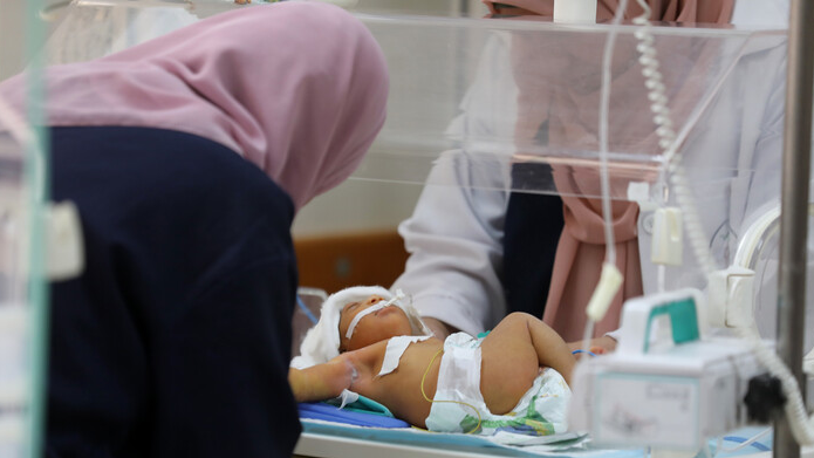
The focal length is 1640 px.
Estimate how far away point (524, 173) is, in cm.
220.4
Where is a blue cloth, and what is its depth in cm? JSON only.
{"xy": [350, 416], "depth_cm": 213.7}
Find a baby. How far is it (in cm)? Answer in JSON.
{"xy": [433, 367], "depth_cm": 221.7}
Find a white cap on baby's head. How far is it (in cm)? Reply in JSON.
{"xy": [329, 323], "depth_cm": 238.4}
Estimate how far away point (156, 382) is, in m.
1.598
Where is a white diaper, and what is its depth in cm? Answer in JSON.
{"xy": [472, 405], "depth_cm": 216.0}
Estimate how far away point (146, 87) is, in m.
1.700
